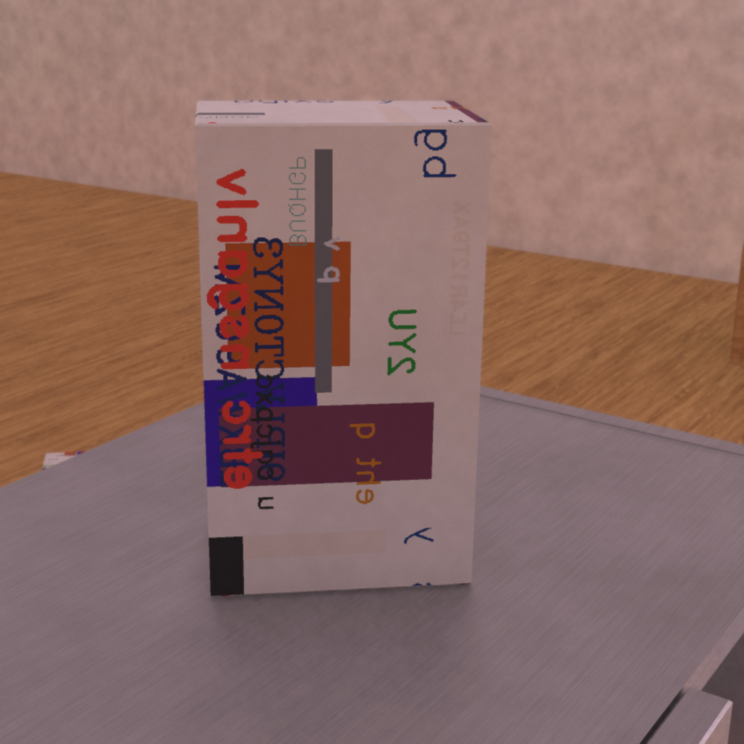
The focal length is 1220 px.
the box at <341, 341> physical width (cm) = 9.2
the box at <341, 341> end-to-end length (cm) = 17.0
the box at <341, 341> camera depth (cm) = 40.1
